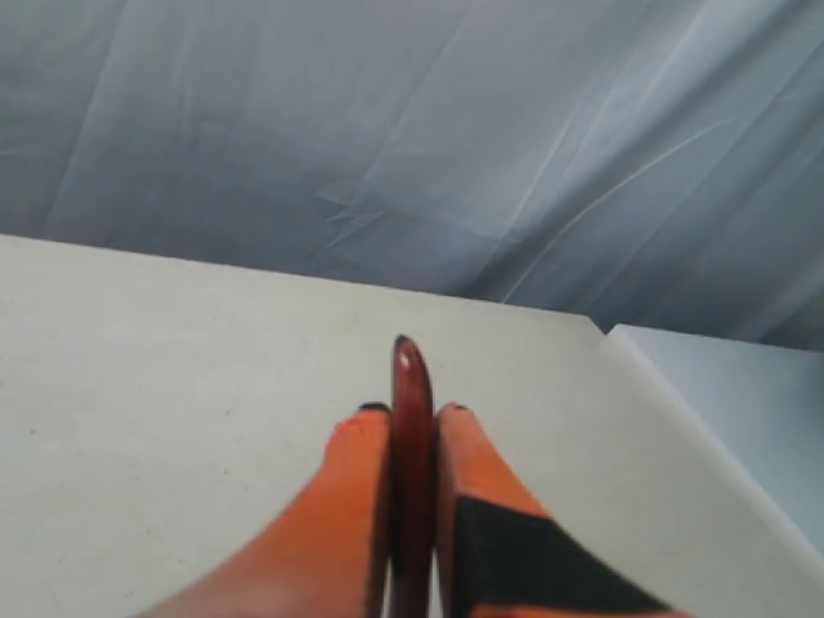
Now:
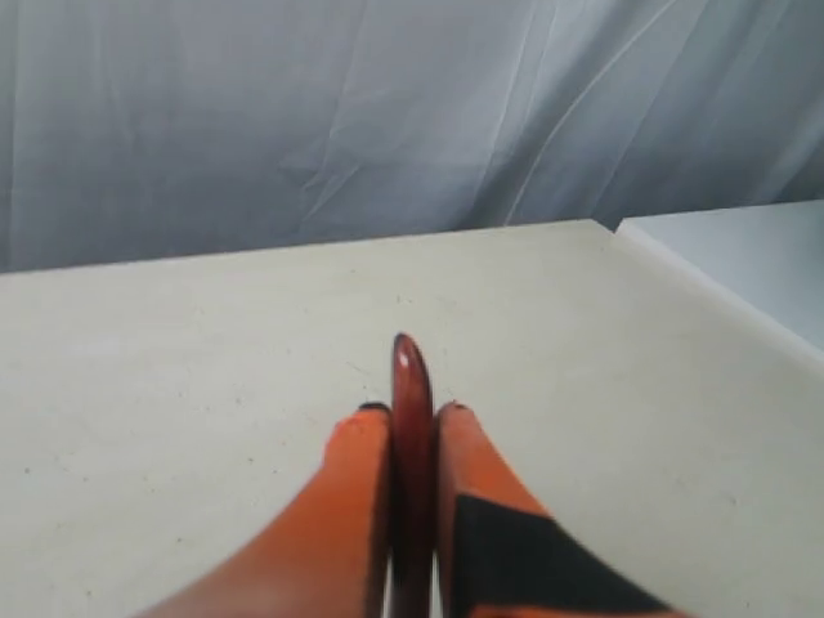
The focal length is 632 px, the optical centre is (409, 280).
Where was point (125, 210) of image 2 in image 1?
[161, 203]
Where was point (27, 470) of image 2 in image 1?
[28, 429]
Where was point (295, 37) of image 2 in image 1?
[358, 87]
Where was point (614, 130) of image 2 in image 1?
[626, 237]
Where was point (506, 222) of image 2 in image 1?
[504, 299]
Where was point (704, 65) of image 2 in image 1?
[722, 198]
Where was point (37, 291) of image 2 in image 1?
[70, 263]
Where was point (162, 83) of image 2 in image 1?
[229, 99]
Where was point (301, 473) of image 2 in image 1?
[273, 493]
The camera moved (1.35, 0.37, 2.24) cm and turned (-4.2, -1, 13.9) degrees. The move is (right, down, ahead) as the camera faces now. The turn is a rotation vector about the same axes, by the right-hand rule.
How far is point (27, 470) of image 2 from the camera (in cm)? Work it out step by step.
Match in image 1: (28, 429)
Lens distortion: small
With the camera's turn undone = (28, 429) rotated by (4.2, 1, -13.9) degrees = (90, 463)
Disparity in x = 90 - 27 = 63 px
Pixels from centre = 90 - 409 = -319 px
Depth = (focal length * move right - pixels from centre * move ahead) / disparity = (632 * 1.35 - (-319) * 2.24) / 63 = (853.2 - (-714.56)) / 63 = 1567.76 / 63 = 24.9 cm
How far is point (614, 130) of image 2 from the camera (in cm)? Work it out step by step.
Match in image 1: (626, 237)
Lens distortion: small
With the camera's turn undone = (626, 237) rotated by (4.2, 1, -13.9) degrees = (618, 137)
Disparity in y = 137 - 130 = 7 px, too small to triangulate
Depth by eye: about 83.2 cm
